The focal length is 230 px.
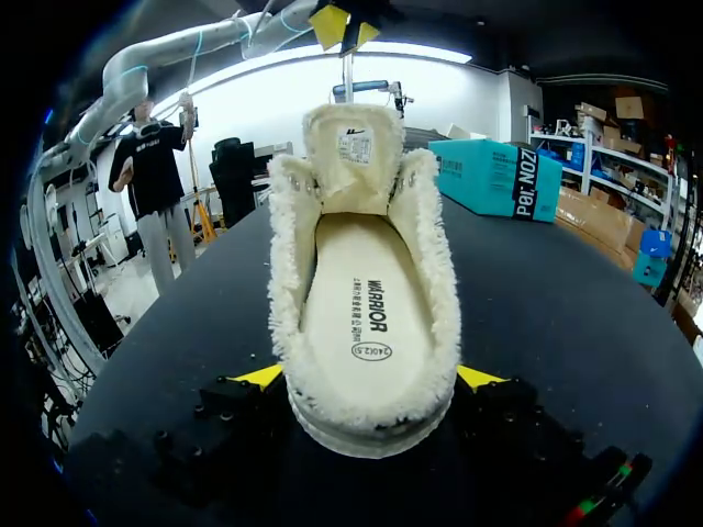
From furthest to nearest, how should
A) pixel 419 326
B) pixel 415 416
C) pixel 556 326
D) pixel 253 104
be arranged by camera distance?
pixel 253 104 → pixel 556 326 → pixel 419 326 → pixel 415 416

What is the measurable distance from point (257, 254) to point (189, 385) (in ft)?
0.607

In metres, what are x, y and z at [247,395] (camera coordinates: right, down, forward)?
(-0.040, 0.039, 0.064)

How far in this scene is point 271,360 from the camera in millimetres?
124

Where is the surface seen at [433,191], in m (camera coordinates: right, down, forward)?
(0.033, -0.044, 0.106)

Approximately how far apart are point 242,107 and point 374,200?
12.017 feet

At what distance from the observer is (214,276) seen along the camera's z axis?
0.701 feet

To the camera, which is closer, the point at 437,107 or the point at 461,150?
the point at 461,150

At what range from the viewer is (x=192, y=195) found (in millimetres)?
2206

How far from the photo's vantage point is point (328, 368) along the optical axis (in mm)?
69

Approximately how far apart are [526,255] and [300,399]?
297 mm

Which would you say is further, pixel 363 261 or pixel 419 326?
pixel 363 261

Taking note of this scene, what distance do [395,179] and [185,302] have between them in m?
0.215

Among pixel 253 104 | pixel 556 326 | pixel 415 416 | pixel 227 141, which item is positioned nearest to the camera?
pixel 415 416

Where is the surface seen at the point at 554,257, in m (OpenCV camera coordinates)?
(0.259, -0.031, 0.240)

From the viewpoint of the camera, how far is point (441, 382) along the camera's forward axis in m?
0.061

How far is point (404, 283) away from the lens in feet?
0.336

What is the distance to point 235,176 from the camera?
1619 millimetres

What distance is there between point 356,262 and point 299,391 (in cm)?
6.8

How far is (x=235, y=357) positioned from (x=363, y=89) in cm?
178.6

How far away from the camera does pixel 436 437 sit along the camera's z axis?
0.081m

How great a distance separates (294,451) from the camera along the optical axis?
0.077m
